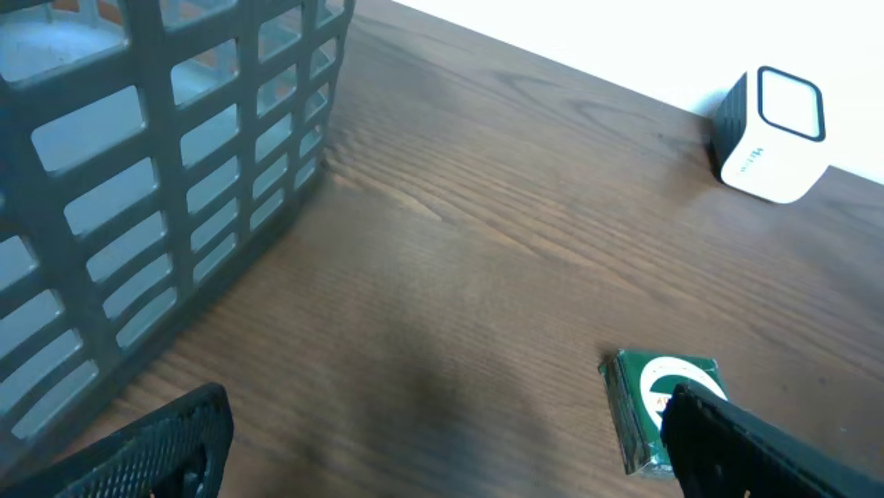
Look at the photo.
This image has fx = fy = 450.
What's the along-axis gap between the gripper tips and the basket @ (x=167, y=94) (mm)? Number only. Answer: 54
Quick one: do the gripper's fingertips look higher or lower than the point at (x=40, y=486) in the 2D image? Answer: higher
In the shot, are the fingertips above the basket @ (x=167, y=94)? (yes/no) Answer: no
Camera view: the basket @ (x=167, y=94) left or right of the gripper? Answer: left
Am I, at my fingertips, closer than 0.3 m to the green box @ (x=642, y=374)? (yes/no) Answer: yes
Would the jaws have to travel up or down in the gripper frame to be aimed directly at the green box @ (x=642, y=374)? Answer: down
